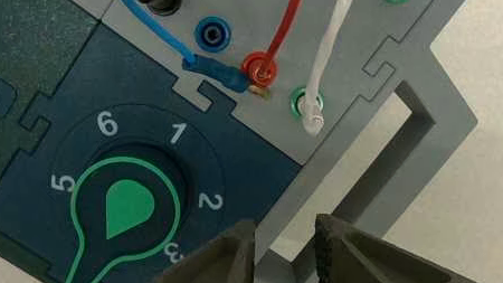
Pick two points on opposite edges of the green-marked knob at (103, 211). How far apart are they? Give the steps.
Real size ≈ 3.9 cm
Edge pixels: (81, 175), (133, 261)
Size in the image = sqrt((133 - 81)^2 + (261 - 175)^2) = 100 px
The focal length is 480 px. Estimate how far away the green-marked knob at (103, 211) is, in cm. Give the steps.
Distance from the camera = focal length * real size / size in the image = 480 * 3.9 / 100 = 18.7 cm
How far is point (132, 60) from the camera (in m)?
0.187
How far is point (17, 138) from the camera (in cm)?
19.4
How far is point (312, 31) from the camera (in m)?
0.185
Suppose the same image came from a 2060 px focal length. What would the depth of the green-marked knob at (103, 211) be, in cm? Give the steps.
Distance from the camera = focal length * real size / size in the image = 2060 * 3.9 / 100 = 80.3 cm
